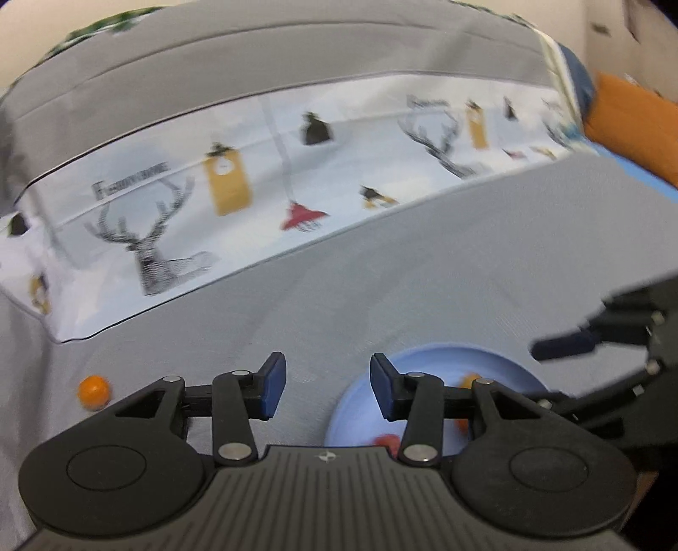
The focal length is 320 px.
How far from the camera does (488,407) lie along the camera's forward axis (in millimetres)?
75

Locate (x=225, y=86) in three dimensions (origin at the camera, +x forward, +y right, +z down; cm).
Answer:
(42.9, -17.5, -32.8)

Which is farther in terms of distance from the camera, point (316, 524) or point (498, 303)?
point (498, 303)

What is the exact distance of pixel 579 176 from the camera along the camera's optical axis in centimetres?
60.2

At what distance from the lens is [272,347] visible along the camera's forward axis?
328 mm

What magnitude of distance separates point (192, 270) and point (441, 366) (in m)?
0.37

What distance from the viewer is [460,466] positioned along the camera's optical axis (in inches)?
2.07

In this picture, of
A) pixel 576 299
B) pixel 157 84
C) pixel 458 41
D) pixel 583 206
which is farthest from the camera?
pixel 458 41

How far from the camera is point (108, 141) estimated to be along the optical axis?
1.217ft

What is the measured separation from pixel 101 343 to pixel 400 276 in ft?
1.36

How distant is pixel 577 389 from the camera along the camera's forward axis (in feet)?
0.76

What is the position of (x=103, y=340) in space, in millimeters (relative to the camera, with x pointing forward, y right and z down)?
(346, -312, 78)

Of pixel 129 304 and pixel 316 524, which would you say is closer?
pixel 316 524

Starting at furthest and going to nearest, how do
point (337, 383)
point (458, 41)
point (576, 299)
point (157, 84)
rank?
point (458, 41) → point (157, 84) → point (576, 299) → point (337, 383)

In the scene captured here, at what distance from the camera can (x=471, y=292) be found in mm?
356

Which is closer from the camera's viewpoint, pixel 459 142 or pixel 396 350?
pixel 396 350

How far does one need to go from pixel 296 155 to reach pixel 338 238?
6.65 inches

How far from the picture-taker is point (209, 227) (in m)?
0.47

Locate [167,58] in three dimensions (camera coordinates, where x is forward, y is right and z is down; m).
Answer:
(0.362, -0.264, -0.367)

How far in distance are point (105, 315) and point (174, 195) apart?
0.22 metres

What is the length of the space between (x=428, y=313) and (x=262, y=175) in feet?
1.12

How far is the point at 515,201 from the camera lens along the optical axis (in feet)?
1.69

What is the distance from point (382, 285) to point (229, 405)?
317 millimetres
